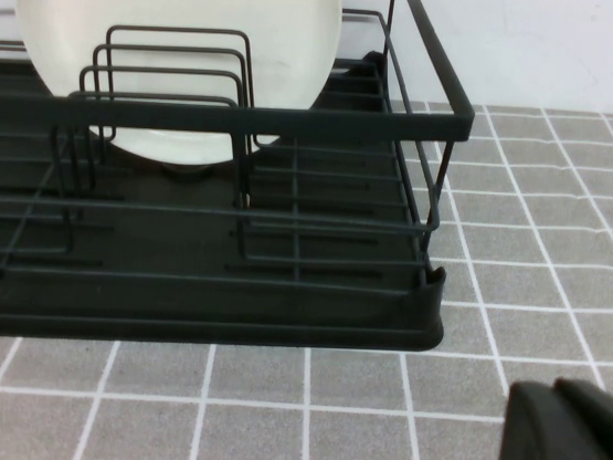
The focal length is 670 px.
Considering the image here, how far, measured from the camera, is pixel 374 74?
61.5 centimetres

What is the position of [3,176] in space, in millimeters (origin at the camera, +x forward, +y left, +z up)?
(474, 214, 38)

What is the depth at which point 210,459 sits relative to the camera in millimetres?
319

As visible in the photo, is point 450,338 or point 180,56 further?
point 180,56

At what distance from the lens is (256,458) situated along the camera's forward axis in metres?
0.322

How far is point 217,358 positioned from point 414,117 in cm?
16.9

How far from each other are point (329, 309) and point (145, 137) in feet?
0.663

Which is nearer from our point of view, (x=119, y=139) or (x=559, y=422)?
(x=559, y=422)

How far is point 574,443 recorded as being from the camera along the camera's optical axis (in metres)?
0.093

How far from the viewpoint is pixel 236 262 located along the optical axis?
0.417m

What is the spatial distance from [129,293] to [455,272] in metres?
0.210

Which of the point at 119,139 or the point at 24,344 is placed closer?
the point at 24,344

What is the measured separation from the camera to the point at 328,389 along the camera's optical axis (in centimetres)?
35.8

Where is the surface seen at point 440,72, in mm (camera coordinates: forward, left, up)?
(373, -73, 86)

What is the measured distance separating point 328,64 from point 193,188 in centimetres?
13.4

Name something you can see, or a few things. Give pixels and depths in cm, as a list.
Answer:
- rack (422, 301): 38.9 cm

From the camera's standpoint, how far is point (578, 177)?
21.77 inches

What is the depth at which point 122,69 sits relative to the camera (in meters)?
0.476
